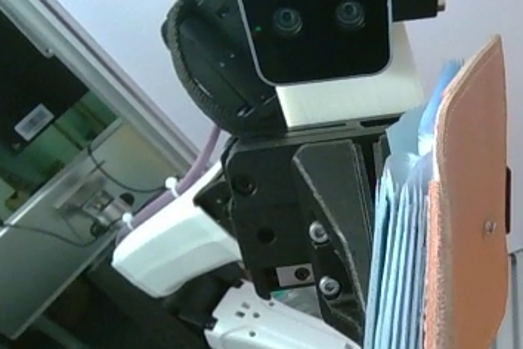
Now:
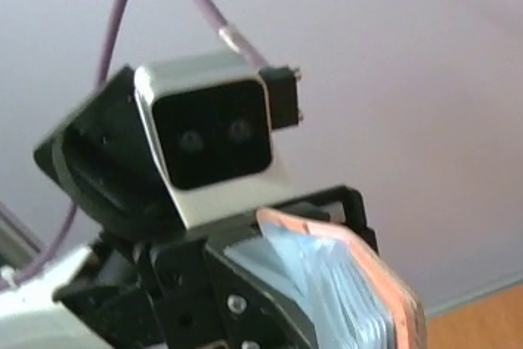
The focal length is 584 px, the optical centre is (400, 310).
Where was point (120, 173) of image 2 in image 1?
moved
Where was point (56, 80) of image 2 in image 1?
hidden
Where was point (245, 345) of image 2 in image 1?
moved
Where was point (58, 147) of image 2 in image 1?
moved
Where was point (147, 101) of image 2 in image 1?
moved
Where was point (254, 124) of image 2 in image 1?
moved
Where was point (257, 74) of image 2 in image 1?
out of view
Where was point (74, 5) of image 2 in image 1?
out of view
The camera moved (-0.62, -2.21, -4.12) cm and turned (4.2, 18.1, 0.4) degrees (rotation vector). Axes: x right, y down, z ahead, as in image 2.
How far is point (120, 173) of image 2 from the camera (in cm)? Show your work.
Match in image 1: it moved, so can't triangulate
Depth by eye ≈ 28.3 cm
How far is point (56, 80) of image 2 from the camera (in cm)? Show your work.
Match in image 1: hidden, so can't triangulate
Depth by eye ≈ 59.3 cm
